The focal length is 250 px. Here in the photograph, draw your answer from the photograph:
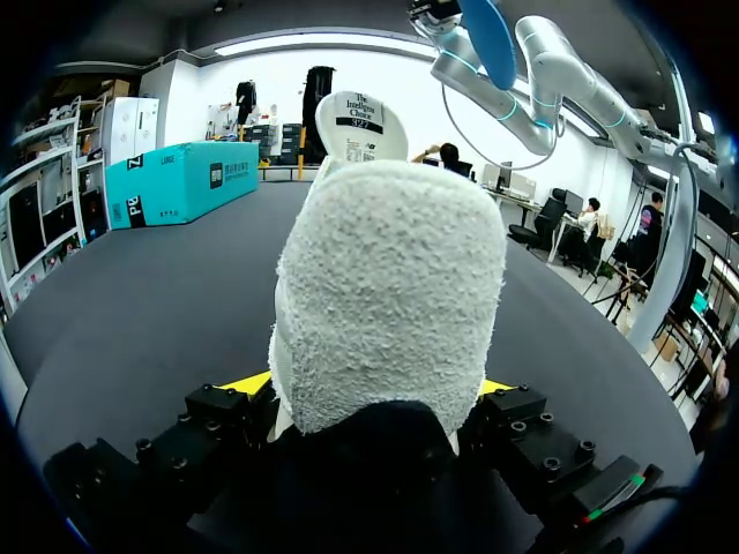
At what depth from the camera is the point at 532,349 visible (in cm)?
17.5

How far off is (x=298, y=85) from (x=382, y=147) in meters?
3.377

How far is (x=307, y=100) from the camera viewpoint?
1.733 metres

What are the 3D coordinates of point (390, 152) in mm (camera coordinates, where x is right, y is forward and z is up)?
(15, 136, 81)

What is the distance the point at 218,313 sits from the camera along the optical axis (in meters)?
0.172

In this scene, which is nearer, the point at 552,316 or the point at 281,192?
the point at 552,316

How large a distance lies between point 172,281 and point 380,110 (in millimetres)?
251

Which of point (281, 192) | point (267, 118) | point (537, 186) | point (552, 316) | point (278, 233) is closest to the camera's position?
point (552, 316)

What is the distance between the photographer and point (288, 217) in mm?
424

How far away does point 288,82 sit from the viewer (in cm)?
223.8

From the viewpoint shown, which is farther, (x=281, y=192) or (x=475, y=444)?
(x=281, y=192)

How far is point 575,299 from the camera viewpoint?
27.3 cm

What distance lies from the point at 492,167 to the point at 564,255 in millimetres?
2029

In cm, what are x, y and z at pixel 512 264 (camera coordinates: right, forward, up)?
(23.9, 35.2, 3.0)

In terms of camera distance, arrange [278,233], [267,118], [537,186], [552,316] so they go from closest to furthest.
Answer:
[552,316] → [278,233] → [267,118] → [537,186]

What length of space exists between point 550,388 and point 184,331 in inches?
11.12

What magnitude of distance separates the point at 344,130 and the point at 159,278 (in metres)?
0.244

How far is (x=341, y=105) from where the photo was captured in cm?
12.2

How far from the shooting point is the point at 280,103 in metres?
2.376

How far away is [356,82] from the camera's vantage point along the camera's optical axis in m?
2.286

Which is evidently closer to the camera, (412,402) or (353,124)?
(412,402)

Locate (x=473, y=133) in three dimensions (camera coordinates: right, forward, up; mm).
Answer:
(1475, 2676, 2075)

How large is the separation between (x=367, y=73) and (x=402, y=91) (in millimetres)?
512
